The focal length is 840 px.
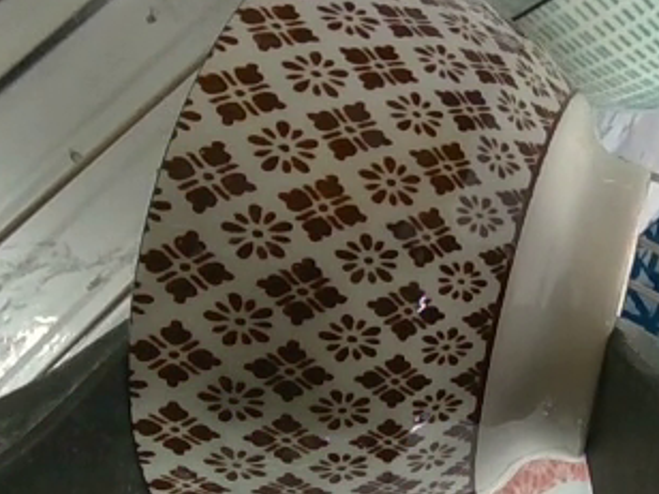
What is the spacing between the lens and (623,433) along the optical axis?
11.7 centimetres

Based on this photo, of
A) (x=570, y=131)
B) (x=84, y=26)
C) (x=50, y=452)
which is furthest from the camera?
(x=84, y=26)

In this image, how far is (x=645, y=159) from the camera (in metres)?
0.358

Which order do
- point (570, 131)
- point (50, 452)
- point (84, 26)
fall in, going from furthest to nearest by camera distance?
point (84, 26)
point (570, 131)
point (50, 452)

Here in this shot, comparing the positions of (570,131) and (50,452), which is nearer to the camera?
(50,452)

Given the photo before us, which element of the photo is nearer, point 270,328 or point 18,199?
point 270,328

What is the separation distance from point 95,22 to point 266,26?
89mm

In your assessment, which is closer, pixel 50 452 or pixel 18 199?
pixel 50 452

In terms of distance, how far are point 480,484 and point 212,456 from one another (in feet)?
0.125

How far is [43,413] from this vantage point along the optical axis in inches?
3.92

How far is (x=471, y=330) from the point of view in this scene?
106 mm

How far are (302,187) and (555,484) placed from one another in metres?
0.179

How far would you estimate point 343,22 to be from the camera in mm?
114

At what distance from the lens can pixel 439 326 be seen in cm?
10.6

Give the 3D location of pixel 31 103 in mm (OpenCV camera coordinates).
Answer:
(-65, -31, 185)

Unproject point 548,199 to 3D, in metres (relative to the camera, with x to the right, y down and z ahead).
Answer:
(0.030, -0.006, 0.112)

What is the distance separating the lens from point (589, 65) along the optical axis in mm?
159

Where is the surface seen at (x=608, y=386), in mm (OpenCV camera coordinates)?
(42, 21, 123)

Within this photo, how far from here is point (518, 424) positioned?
0.117 m

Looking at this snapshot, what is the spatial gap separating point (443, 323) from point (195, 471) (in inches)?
1.55

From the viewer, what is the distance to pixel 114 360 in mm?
120

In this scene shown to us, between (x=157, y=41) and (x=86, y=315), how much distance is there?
7.0cm

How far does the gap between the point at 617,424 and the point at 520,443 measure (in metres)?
0.014
